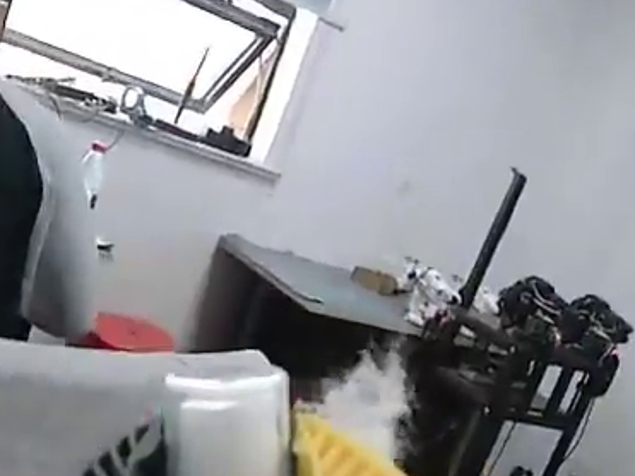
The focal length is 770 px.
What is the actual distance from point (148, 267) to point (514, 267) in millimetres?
1453

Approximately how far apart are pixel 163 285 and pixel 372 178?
0.799 metres

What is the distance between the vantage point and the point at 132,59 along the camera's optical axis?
87.99 inches

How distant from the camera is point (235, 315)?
2.559 metres

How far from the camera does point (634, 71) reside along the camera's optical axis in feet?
9.662

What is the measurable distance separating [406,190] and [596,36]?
0.911m

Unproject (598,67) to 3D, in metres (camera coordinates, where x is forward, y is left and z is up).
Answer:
(2.946, -1.019, 0.619)

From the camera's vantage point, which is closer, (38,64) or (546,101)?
(38,64)

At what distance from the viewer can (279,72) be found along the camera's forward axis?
242.2 centimetres

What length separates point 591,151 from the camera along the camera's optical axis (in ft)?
9.901

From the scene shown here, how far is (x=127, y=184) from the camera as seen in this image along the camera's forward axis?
7.488 feet

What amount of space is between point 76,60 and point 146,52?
20.6 cm

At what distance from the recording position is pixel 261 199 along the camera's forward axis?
8.191 feet

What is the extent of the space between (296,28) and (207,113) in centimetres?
38.1

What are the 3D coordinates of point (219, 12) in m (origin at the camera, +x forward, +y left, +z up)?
(2.298, 0.289, 0.664)

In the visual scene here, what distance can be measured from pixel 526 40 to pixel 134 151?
4.767 feet

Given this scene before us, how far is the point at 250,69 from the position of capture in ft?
7.873

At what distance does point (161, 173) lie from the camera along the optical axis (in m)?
2.321

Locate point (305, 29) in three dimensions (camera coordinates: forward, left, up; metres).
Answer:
(2.425, 0.039, 0.642)
